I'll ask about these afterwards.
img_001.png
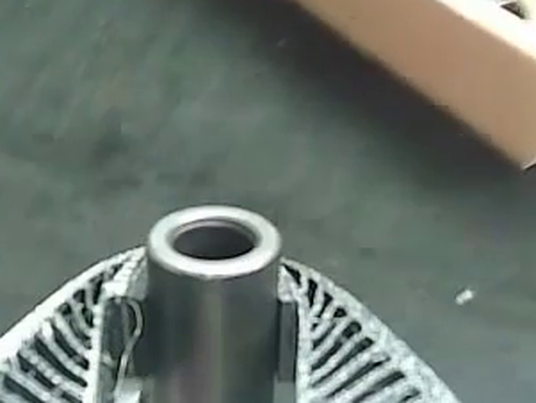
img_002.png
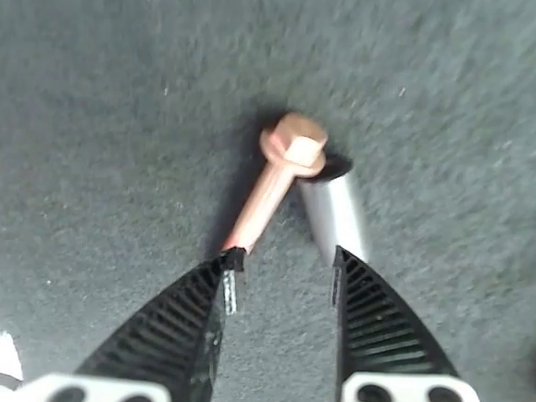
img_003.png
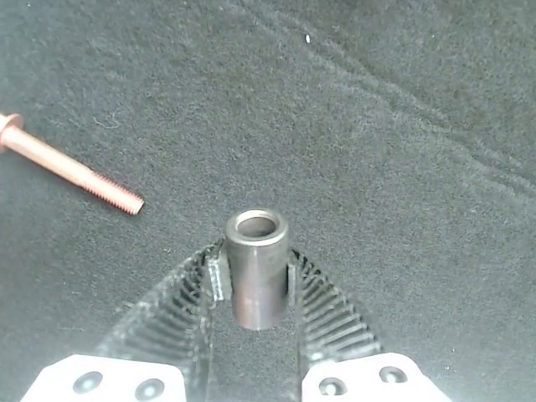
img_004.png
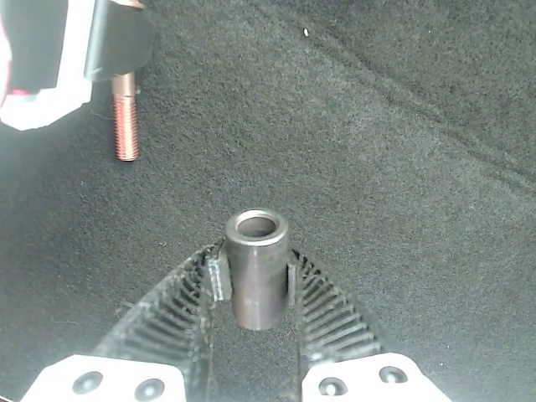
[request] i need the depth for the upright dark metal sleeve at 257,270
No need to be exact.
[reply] Roughly 115 millimeters
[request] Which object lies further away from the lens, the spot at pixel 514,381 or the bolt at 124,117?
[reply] The spot at pixel 514,381
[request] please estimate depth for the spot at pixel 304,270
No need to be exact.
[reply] Roughly 117 millimeters
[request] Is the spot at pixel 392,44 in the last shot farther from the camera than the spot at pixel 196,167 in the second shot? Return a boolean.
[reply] True
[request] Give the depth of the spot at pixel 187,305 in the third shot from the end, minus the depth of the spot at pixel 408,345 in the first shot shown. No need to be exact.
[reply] -84 millimeters
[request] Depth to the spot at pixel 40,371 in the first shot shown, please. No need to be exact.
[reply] Roughly 102 millimeters
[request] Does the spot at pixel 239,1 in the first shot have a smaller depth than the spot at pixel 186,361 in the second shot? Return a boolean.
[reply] False
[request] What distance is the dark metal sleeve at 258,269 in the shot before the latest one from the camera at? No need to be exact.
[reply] Roughly 116 millimeters
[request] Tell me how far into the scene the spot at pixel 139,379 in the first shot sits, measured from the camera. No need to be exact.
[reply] Roughly 127 millimeters
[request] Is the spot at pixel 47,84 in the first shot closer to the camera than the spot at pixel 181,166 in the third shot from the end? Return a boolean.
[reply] False
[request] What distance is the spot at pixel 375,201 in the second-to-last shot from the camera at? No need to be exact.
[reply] Roughly 200 millimeters
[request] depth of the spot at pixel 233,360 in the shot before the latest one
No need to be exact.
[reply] Roughly 217 millimeters
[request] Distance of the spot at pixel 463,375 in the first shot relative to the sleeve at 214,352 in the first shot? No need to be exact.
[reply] Roughly 86 millimeters
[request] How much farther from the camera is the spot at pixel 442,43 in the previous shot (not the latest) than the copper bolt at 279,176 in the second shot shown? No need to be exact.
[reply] 47 millimeters
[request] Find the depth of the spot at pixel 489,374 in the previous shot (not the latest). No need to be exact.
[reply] Roughly 229 millimeters
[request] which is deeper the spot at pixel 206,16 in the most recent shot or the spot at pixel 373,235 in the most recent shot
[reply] The spot at pixel 373,235 in the most recent shot
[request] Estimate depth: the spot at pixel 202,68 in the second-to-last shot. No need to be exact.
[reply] Roughly 179 millimeters
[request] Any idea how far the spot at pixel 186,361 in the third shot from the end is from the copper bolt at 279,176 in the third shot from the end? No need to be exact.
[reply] Roughly 66 millimeters
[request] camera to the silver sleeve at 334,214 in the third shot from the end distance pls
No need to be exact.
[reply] Roughly 137 millimeters
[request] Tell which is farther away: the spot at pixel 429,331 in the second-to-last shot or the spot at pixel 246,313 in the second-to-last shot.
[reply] The spot at pixel 429,331 in the second-to-last shot
